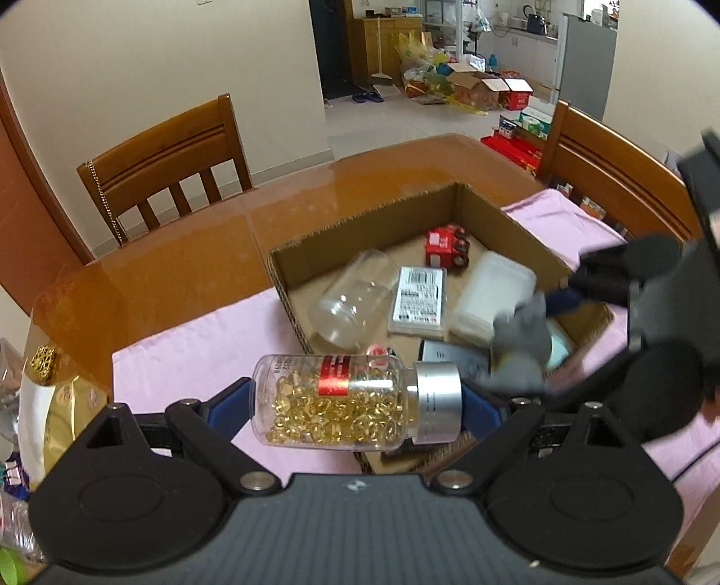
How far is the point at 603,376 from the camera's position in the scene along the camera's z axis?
0.123 m

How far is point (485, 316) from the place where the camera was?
27.5 cm

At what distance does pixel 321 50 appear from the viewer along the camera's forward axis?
297.3cm

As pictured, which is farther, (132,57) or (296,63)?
(296,63)

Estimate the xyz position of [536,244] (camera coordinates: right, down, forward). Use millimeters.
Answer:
(184, -60, 303)

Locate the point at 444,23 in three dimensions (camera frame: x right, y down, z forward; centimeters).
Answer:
(105.3, -330.0, 282.6)

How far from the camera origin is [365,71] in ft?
10.210

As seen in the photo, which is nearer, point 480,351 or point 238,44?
point 480,351

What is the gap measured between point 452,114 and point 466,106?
0.924 feet

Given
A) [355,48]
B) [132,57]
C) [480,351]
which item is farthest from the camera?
[355,48]

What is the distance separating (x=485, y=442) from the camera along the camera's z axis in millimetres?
72

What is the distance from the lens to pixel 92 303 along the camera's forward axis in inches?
16.15

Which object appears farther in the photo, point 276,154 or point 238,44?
point 276,154

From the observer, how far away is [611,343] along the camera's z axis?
0.299 meters

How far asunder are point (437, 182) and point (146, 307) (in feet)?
1.580

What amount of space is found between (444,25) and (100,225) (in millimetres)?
4061

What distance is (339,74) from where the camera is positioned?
3294 mm

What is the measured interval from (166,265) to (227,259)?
108 mm

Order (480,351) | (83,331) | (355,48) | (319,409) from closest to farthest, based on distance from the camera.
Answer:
(319,409)
(480,351)
(83,331)
(355,48)

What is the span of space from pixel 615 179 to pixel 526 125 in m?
1.376

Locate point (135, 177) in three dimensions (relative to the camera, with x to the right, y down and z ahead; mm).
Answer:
(-493, -280, 591)

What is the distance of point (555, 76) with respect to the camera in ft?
4.943

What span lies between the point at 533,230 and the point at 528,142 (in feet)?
4.870
